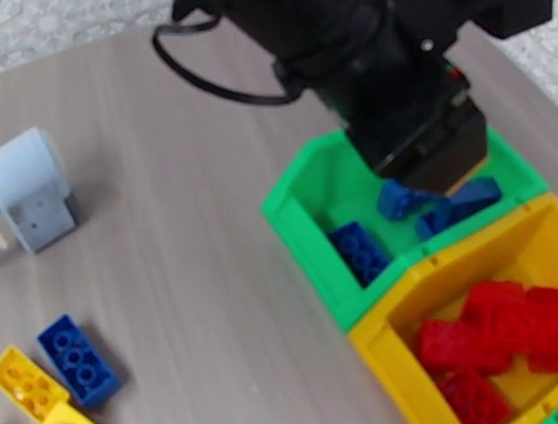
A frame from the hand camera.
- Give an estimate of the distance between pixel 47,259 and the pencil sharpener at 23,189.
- The distance separating pixel 47,259 and the pencil sharpener at 23,189 is roughly 71 mm.
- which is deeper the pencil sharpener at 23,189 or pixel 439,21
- As for the pencil sharpener at 23,189 and pixel 439,21, the farther away is the pencil sharpener at 23,189.
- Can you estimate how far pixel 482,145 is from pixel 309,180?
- The distance of pixel 309,180 from pixel 482,145 is about 145 mm.
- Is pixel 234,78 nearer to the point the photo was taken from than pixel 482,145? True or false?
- false
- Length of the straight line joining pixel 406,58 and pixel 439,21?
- distance from pixel 406,58 to pixel 439,21 is roughly 32 mm
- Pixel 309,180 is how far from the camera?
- The z-distance from the camera to pixel 309,180 is 385 mm.
